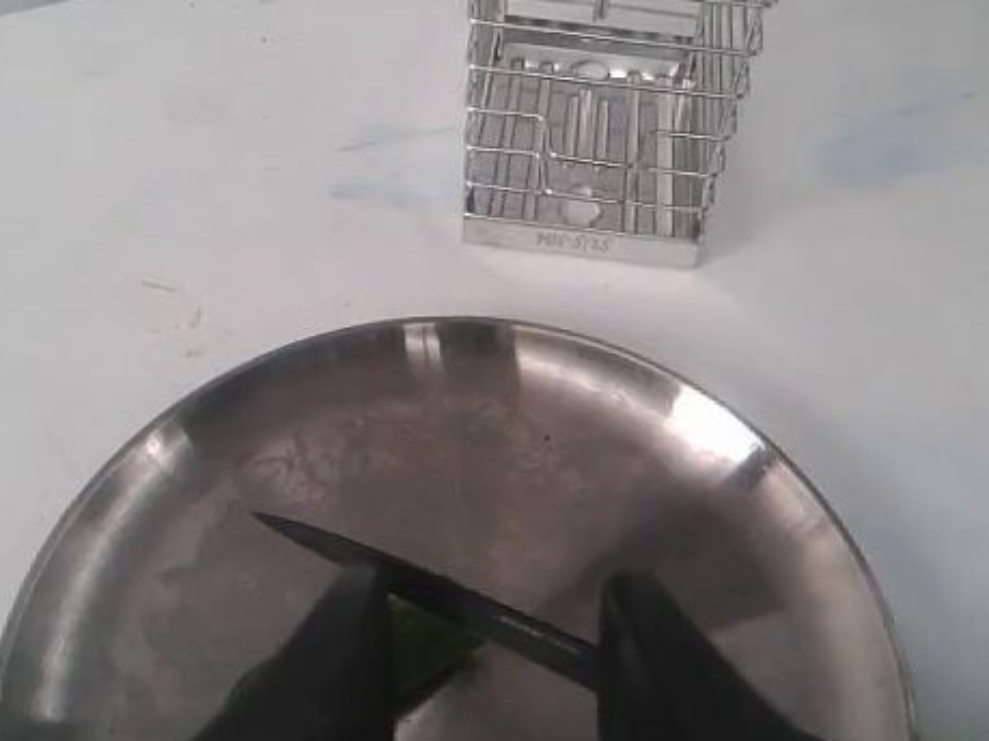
Input: I want to know the distance between the gripper fingertips and the plate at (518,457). Answer in a sentence.
Output: The distance separating the plate from the fingertips is 0.25 metres.
